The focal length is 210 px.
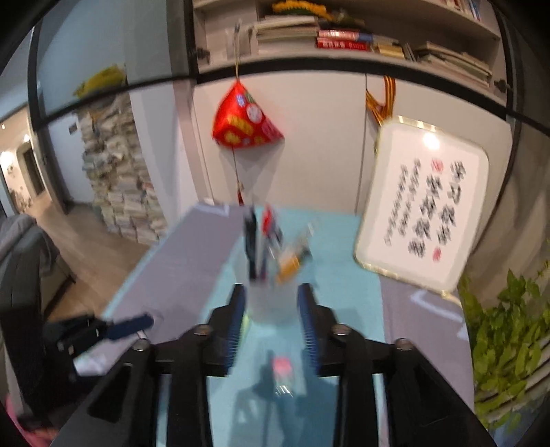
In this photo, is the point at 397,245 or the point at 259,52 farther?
the point at 259,52

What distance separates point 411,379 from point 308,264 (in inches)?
11.62

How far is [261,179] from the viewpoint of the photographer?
2.224ft

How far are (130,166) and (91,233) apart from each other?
1.16 metres

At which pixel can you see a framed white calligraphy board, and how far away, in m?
(423,213), 0.256 m

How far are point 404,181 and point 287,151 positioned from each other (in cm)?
39.7

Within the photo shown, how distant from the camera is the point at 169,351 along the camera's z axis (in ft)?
0.21

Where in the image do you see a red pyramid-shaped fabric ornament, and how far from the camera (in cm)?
(246, 124), 46.2 cm

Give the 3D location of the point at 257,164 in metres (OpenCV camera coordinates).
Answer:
(-0.050, -0.223, 0.646)

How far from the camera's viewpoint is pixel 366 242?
313mm

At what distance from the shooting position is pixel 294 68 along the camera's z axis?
44.0cm

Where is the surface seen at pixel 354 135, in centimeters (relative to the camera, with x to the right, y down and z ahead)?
(22.1, -26.9, 50.1)

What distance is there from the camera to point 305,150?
57.2cm

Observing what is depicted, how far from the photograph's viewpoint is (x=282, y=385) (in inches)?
7.63

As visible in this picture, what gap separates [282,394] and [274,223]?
19.4 centimetres

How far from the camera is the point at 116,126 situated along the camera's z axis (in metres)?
0.71

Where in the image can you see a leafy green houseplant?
(509,337)

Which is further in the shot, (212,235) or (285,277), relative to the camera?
(212,235)

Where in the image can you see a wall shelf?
[344, 38]

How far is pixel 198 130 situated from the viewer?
2.027ft

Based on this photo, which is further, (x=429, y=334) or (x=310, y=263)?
(x=310, y=263)
